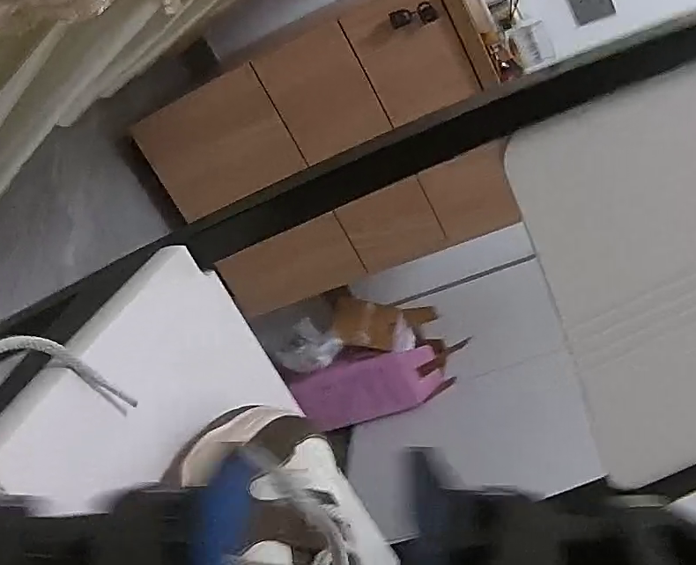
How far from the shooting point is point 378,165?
36.0 centimetres

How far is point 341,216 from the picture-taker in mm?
1043

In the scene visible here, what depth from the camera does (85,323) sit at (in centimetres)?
31.1

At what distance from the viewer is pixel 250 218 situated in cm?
37.8

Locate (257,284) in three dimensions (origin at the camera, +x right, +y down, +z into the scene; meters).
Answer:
(-0.155, 0.003, 1.123)

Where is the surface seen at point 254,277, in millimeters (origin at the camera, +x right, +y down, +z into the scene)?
(-160, -9, 1118)

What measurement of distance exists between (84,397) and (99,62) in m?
0.30

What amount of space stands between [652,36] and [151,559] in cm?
35.7

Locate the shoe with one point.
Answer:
(299, 508)

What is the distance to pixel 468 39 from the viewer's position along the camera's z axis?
872mm

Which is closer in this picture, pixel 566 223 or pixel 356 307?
pixel 566 223

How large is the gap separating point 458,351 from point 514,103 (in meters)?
1.07

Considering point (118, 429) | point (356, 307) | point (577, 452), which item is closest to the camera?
point (118, 429)

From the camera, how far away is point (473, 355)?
52.73 inches

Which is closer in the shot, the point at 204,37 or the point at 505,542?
the point at 505,542

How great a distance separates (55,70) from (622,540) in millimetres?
485

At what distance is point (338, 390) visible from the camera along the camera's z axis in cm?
125.9

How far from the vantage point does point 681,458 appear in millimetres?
447
